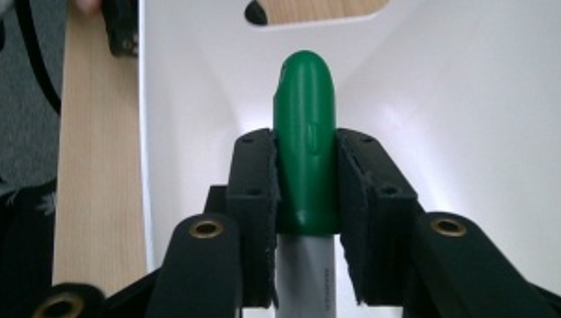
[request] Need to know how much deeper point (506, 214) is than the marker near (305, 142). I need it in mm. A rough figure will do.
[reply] 138
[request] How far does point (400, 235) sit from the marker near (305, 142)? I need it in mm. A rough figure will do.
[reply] 36
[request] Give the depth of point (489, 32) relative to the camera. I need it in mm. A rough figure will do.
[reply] 216
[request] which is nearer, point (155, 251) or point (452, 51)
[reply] point (155, 251)
